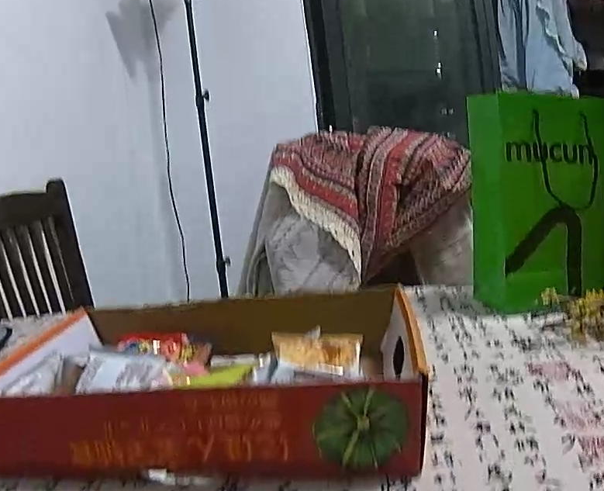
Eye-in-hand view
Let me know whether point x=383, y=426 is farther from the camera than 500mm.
no
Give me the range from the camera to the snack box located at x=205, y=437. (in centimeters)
It's 34.5cm away.
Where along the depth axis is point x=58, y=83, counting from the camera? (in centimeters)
I'd estimate 145.9cm.
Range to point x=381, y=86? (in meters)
Approximately 2.173m.
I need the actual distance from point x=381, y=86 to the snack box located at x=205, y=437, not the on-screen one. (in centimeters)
It comes to 200.8cm.
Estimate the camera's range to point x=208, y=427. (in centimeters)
I'd say 34.3cm.
